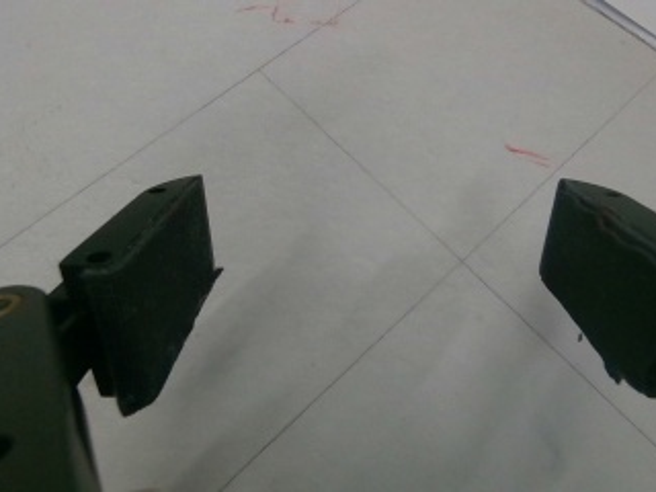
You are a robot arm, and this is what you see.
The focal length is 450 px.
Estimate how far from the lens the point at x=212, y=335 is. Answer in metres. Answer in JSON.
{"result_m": 0.121}

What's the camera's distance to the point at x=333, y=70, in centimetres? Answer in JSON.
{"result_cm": 14.9}

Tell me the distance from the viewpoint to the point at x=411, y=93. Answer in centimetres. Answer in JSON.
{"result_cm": 14.5}

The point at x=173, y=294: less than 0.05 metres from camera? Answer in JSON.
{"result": false}

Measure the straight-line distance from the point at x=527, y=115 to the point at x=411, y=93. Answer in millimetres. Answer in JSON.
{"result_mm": 38}

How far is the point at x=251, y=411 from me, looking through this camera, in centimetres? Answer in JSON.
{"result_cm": 11.3}

